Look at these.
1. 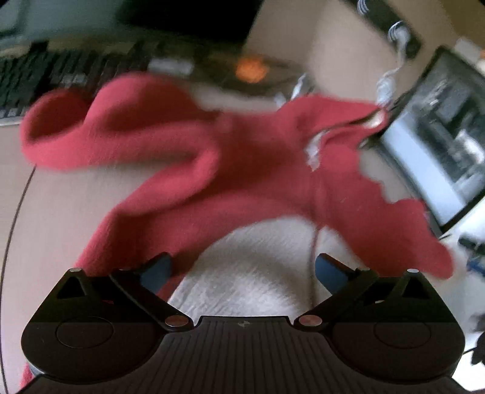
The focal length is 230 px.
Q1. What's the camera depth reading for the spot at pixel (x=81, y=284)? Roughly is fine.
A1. 7 centimetres or so.

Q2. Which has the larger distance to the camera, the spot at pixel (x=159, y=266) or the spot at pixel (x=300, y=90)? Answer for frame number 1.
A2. That would be the spot at pixel (x=300, y=90).

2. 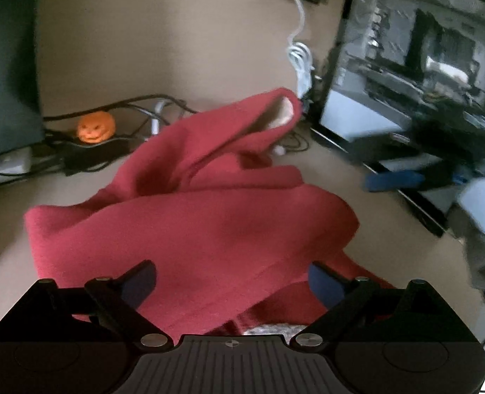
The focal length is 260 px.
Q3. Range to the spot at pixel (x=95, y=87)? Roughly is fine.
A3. I'd say 31 centimetres.

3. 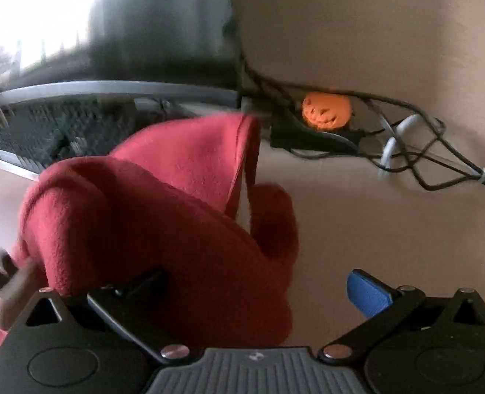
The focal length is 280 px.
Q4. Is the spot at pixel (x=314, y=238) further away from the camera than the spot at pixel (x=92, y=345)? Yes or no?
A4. Yes

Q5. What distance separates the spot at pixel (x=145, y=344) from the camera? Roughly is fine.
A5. I'd say 6 centimetres.

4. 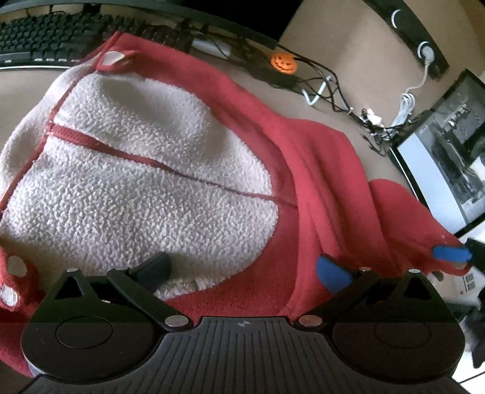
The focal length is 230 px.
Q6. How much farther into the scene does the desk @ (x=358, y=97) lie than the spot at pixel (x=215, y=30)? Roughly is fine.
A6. The desk @ (x=358, y=97) is 16 centimetres farther back.

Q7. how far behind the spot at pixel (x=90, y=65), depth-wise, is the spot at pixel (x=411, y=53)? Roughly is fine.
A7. 18 centimetres farther.

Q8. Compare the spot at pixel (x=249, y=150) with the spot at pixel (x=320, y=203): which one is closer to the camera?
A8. The spot at pixel (x=320, y=203) is nearer the lens.

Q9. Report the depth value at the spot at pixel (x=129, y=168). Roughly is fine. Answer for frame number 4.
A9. Roughly 18 centimetres from the viewpoint.

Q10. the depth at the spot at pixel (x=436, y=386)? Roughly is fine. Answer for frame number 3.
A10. 3 centimetres or so.

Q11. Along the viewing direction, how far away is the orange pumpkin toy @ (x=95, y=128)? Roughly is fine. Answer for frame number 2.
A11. Roughly 31 centimetres from the viewpoint.

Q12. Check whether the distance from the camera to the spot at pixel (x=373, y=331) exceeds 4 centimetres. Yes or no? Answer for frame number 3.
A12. Yes

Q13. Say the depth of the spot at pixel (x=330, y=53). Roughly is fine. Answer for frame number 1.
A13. Approximately 41 centimetres.

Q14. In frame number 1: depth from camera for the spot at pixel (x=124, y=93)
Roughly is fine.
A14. Depth: 15 centimetres.

